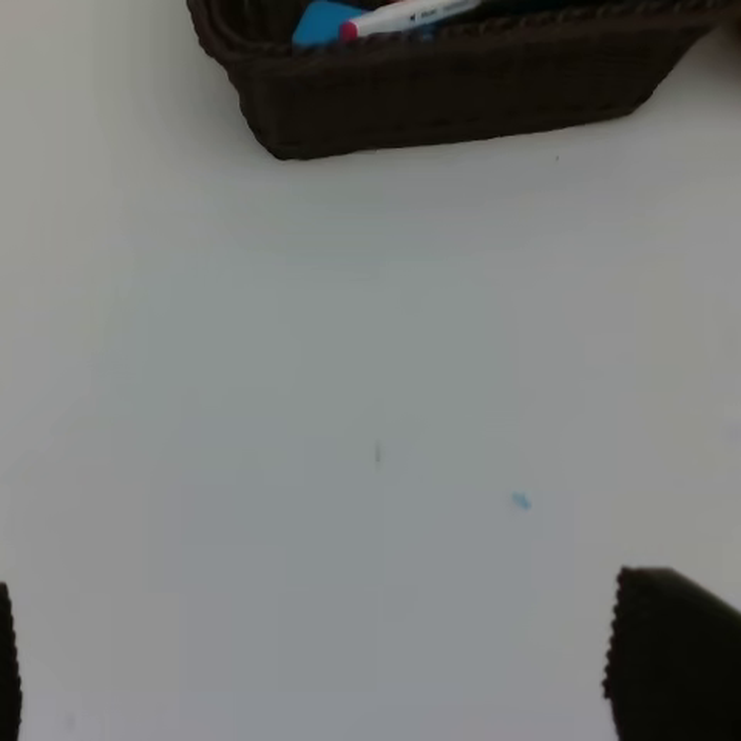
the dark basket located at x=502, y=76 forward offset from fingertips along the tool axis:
42.4 cm
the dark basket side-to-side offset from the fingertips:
Right 11.5 cm
